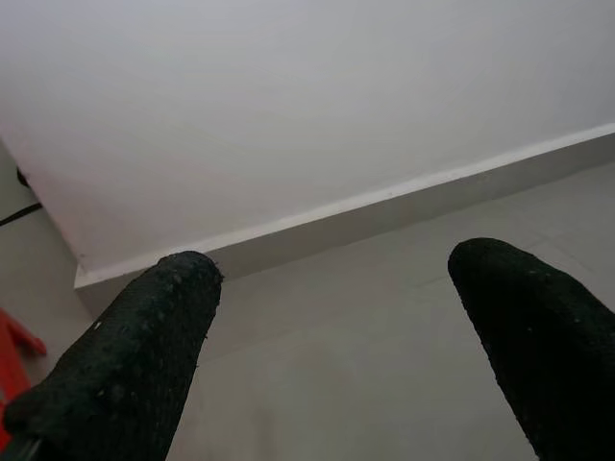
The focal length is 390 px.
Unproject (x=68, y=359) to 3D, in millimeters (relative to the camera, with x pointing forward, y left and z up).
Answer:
(59, 36, -20)

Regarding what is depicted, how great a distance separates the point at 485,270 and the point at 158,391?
7.1cm

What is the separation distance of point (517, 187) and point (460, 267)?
2.850 feet

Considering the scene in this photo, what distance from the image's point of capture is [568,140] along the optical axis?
838 mm

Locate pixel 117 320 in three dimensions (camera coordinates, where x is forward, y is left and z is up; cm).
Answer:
(6.6, 3.2, -1.5)

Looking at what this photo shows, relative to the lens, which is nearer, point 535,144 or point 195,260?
point 195,260

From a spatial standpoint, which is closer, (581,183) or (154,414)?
(154,414)

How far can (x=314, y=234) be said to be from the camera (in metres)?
0.742

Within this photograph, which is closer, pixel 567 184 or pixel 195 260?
pixel 195 260

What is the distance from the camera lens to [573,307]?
65 mm

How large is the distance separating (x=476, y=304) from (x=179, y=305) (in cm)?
6.6

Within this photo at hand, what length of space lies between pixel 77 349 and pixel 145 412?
0.049 ft

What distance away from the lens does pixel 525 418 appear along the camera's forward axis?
2.92 inches

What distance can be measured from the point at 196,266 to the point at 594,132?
40.14 inches

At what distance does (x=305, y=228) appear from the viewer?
727mm

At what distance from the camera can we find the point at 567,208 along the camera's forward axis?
801 millimetres

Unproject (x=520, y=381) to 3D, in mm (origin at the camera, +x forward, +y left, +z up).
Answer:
(74, -40, -29)

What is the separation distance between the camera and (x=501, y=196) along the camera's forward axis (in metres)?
0.851

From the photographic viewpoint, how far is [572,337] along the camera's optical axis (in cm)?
6.2

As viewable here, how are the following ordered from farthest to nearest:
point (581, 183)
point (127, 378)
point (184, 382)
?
point (581, 183)
point (184, 382)
point (127, 378)

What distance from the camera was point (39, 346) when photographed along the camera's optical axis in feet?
1.923

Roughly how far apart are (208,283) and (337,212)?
2.131 ft

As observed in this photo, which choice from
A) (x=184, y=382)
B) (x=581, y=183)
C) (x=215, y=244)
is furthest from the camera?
(x=581, y=183)
